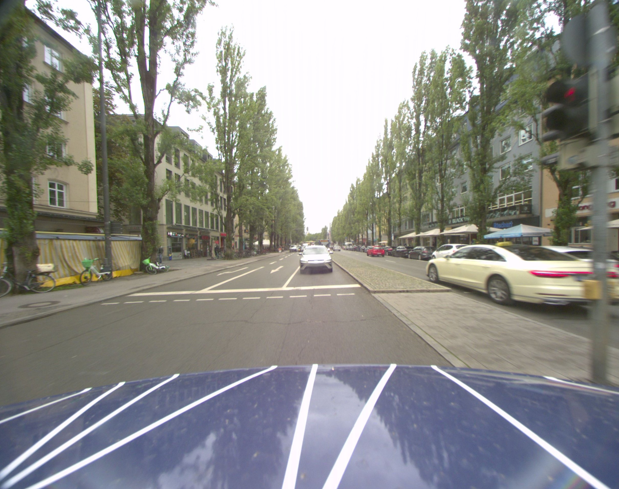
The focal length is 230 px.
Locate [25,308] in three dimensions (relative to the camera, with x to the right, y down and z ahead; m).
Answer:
(-8.48, 1.90, 7.12)

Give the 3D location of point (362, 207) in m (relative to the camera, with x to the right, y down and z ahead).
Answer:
(14.58, -9.97, 63.35)

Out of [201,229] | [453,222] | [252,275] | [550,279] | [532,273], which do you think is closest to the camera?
[550,279]

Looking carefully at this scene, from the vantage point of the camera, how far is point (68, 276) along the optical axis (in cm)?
1046

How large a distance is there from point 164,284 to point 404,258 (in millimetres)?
23735

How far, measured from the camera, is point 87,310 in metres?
6.99

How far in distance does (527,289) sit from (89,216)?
25522mm

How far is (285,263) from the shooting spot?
22.4 m

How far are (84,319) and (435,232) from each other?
108 feet

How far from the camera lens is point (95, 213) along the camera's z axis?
1865 cm

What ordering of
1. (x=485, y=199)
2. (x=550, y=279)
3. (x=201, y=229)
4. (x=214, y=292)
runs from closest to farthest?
(x=550, y=279) < (x=214, y=292) < (x=485, y=199) < (x=201, y=229)

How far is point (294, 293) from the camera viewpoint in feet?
26.6

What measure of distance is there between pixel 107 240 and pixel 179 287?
467 centimetres

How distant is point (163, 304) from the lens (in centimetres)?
731

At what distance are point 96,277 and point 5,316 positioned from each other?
4.64 m

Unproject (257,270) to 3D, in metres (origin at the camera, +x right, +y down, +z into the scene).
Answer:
(-3.72, 1.87, 16.75)

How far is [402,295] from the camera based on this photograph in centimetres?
676

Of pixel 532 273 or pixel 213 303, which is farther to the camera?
pixel 213 303

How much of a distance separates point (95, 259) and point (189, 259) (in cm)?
1922

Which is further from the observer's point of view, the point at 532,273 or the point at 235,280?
the point at 235,280

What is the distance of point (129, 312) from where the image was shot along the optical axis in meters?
6.40

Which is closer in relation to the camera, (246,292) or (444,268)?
(444,268)

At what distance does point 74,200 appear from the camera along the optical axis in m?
17.2
